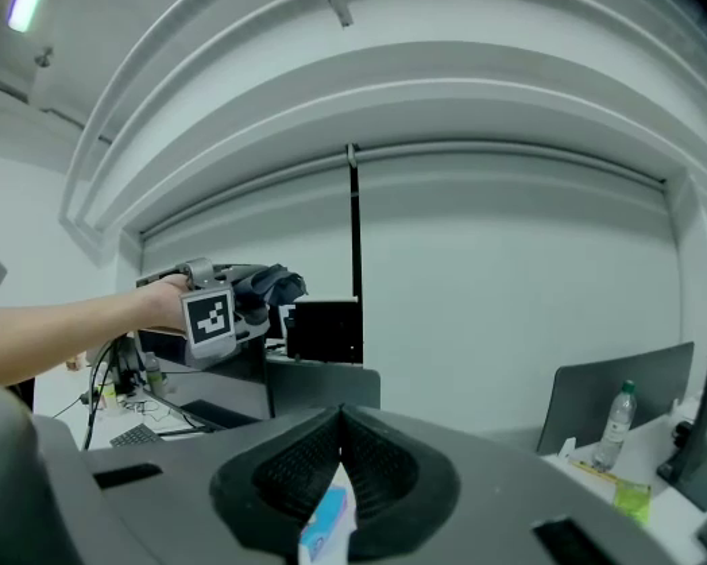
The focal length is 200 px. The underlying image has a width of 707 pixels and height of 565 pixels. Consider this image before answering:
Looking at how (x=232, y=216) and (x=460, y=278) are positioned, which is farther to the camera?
(x=232, y=216)

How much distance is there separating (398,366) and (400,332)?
118 mm

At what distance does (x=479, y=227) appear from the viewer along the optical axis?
2.114 feet

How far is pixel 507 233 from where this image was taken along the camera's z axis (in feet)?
2.022

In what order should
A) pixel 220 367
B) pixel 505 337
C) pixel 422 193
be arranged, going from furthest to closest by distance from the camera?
pixel 422 193 > pixel 505 337 > pixel 220 367

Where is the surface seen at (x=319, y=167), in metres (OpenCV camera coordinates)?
(-0.141, -0.487, 0.808)

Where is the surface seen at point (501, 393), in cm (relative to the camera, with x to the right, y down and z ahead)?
(51.4, 36.7, 55.6)

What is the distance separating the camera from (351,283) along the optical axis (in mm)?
741

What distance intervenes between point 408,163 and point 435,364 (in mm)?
745

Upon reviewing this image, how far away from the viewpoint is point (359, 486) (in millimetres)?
75

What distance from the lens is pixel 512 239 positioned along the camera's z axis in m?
0.611

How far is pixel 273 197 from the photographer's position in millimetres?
876

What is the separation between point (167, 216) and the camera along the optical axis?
106.0cm

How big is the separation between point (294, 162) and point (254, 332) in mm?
848

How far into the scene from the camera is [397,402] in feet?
2.114

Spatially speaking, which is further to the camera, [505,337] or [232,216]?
[232,216]

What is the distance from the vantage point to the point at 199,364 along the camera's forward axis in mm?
368

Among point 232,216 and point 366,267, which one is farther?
point 232,216

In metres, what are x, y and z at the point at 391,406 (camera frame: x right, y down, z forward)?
(0.141, 0.441, 0.646)

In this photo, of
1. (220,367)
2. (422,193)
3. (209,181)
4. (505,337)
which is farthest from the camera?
(209,181)

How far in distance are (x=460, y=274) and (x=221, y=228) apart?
1.111 meters

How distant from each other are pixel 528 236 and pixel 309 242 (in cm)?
81.2

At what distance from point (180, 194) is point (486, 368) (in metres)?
1.639
